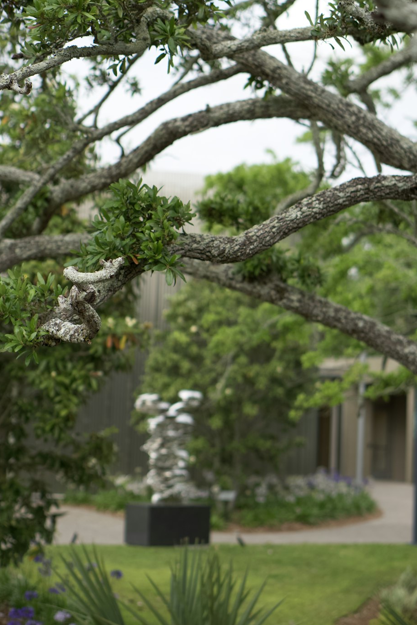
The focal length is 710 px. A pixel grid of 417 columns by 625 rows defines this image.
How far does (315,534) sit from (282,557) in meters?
2.73

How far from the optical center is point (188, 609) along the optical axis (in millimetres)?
4034

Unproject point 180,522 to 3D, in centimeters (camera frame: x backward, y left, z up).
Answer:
(-1046, 41, -310)

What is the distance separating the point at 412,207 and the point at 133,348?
2625mm

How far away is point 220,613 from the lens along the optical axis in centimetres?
394

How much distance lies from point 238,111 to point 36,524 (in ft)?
11.5

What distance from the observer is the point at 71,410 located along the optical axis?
5382 mm

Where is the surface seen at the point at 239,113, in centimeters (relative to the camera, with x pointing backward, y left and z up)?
(-464, -20, 131)

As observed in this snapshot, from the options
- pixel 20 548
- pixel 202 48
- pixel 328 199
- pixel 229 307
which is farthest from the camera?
pixel 229 307

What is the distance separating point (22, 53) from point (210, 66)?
184cm

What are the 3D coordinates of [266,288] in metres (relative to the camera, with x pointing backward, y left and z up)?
(-4.54, -0.37, 0.15)

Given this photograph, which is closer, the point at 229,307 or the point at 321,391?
the point at 321,391

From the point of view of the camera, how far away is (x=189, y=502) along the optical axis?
13201 mm

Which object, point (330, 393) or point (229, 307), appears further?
point (229, 307)

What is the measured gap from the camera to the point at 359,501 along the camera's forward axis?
14880 millimetres

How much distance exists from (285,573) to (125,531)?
111 inches

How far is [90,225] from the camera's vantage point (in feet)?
17.3

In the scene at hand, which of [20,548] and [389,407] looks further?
[389,407]

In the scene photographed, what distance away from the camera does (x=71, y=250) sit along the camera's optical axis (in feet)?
9.53

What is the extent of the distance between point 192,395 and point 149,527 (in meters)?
2.22

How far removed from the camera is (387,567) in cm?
921

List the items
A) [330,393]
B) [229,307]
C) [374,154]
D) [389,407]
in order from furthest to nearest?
[389,407] → [229,307] → [330,393] → [374,154]

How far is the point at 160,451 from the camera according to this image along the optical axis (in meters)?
11.6
